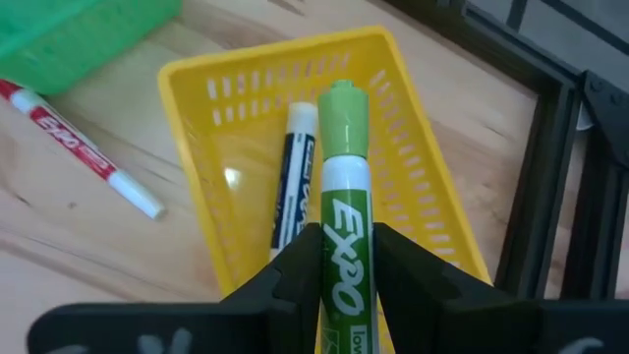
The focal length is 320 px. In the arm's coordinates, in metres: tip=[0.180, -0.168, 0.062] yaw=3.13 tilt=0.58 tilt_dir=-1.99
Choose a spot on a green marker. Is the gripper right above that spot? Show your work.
Green marker: pixel (344, 167)
Where the gripper would land: (346, 232)
Offset right in the picture ≈ -0.005 m
Offset up in the picture ≈ 0.020 m
Picture right, in the arm's axes = (cos(yaw), sin(yaw)) = (cos(3.13), sin(3.13)) = (-1.000, 0.012)
Picture up, in the arm's axes = (-sin(yaw), cos(yaw)) = (-0.012, -1.000)
Move = offset right × picture right + offset up × picture up = -0.005 × (-1.000, 0.012) + 0.020 × (-0.012, -1.000) = (0.005, -0.020) m
Goal = tip + move = (0.180, -0.168) + (0.005, -0.020) = (0.185, -0.188) m
Length of the move = √(0.005² + (-0.020)²) = 0.021 m
Lined up (within 0.02 m)? 0.021 ≥ 0.02, so no
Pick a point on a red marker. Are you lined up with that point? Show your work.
Red marker: pixel (80, 147)
Where the gripper would land: (346, 232)
Offset right in the picture ≈ -0.116 m
Offset up in the picture ≈ 0.043 m
Picture right, in the arm's axes = (cos(yaw), sin(yaw)) = (cos(3.13), sin(3.13)) = (-1.000, 0.012)
Picture up, in the arm's axes = (-sin(yaw), cos(yaw)) = (-0.012, -1.000)
Move = offset right × picture right + offset up × picture up = -0.116 × (-1.000, 0.012) + 0.043 × (-0.012, -1.000) = (0.115, -0.044) m
Goal = tip + move = (0.180, -0.168) + (0.115, -0.044) = (0.295, -0.212) m
Length of the move = √(0.115² + (-0.044)²) = 0.123 m
Lined up (within 0.02 m)? 0.123 ≥ 0.02, so no
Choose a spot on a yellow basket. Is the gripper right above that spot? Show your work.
Yellow basket: pixel (423, 198)
Where the gripper would land: (346, 232)
Offset right in the picture ≈ 0.060 m
Offset up in the picture ≈ 0.019 m
Picture right, in the arm's axes = (cos(yaw), sin(yaw)) = (cos(3.13), sin(3.13)) = (-1.000, 0.012)
Picture up, in the arm's axes = (-sin(yaw), cos(yaw)) = (-0.012, -1.000)
Move = offset right × picture right + offset up × picture up = 0.060 × (-1.000, 0.012) + 0.019 × (-0.012, -1.000) = (-0.060, -0.018) m
Goal = tip + move = (0.180, -0.168) + (-0.060, -0.018) = (0.120, -0.186) m
Length of the move = √((-0.060)² + (-0.018)²) = 0.063 m
Lined up (within 0.02 m)? 0.063 ≥ 0.02, so no
